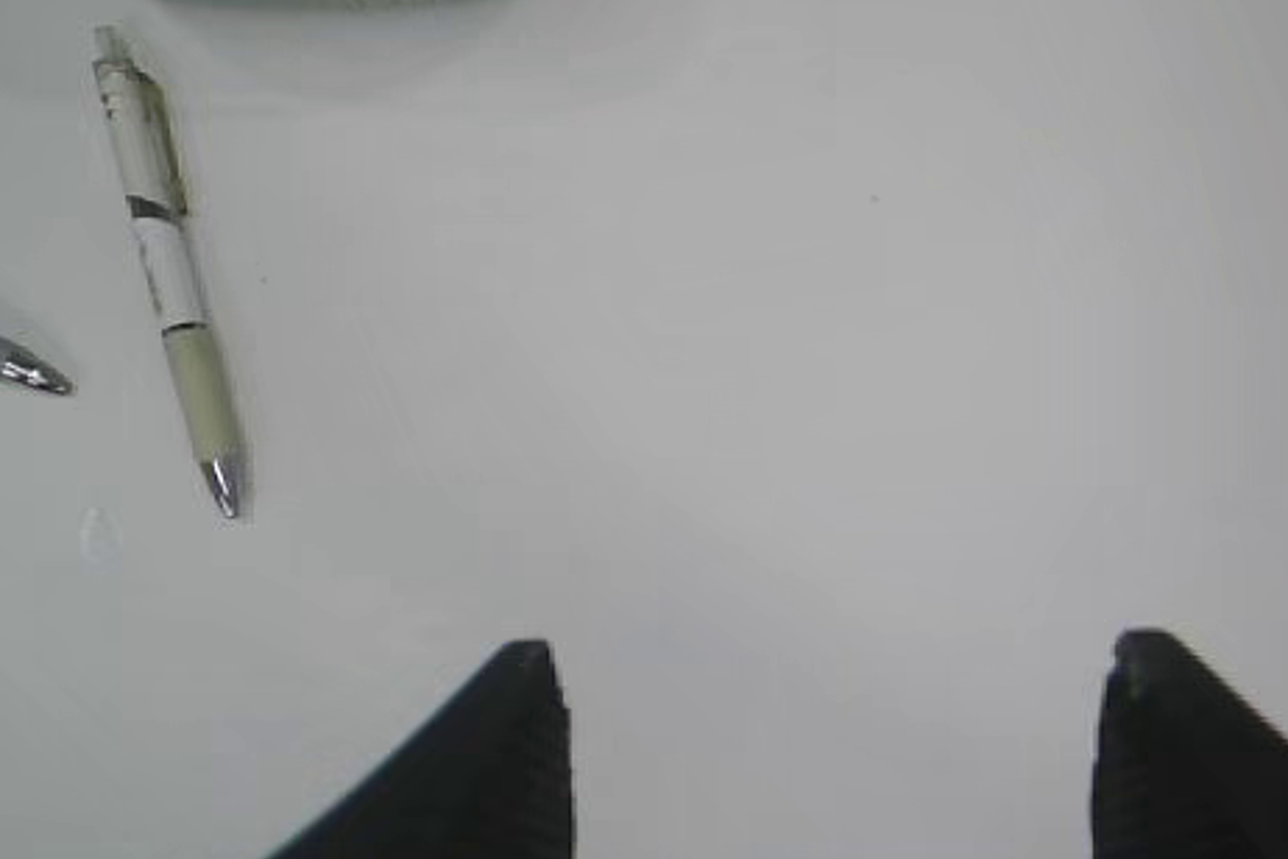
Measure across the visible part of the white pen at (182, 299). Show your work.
Physical size ≈ 15.0 cm
Edge pixels: (115, 30), (236, 515)
Size in the image = √((236 − 115)² + (515 − 30)²) = 500 px
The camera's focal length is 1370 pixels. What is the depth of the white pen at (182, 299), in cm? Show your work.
Depth = focal length × physical size ÷ size in the image = 1370 × 15.0 ÷ 500 = 41.1 cm
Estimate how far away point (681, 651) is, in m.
0.401
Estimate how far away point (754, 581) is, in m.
0.408
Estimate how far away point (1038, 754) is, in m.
0.412
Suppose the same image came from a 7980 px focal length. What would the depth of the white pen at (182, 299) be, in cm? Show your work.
Depth = focal length × physical size ÷ size in the image = 7980 × 15.0 ÷ 500 = 239.4 cm
